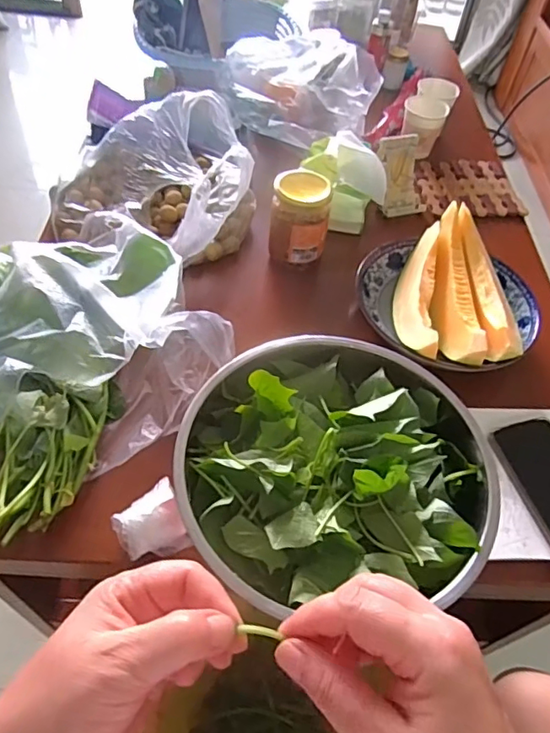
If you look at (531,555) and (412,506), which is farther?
(531,555)

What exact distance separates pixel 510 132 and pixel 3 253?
5.462 feet

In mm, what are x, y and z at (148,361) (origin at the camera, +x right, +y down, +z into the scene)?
(-140, -6, 601)

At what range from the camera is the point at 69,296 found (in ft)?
1.637

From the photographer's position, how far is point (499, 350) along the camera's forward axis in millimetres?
580

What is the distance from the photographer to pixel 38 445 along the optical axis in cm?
51.3

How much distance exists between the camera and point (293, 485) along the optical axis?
440 mm

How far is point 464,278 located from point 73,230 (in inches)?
19.82

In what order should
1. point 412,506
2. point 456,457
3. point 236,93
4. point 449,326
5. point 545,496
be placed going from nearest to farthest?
point 412,506, point 456,457, point 449,326, point 545,496, point 236,93

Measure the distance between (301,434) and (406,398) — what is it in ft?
0.351

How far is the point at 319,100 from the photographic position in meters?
0.889

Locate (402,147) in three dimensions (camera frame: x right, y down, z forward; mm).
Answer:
(182, -314, 773)

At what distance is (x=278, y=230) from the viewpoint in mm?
681

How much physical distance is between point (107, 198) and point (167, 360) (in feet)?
0.984

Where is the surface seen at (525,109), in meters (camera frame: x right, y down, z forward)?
(0.755, -0.776, 1.630)

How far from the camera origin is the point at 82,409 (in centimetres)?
54.5

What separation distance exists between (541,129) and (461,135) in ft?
2.754

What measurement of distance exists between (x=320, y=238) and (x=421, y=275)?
134 mm

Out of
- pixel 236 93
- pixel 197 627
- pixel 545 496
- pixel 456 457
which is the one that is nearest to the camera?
pixel 197 627

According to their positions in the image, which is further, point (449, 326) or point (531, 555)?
point (449, 326)

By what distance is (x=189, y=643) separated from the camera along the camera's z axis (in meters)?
0.241

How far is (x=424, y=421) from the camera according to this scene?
1.704 feet

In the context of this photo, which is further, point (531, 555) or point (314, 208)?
point (314, 208)
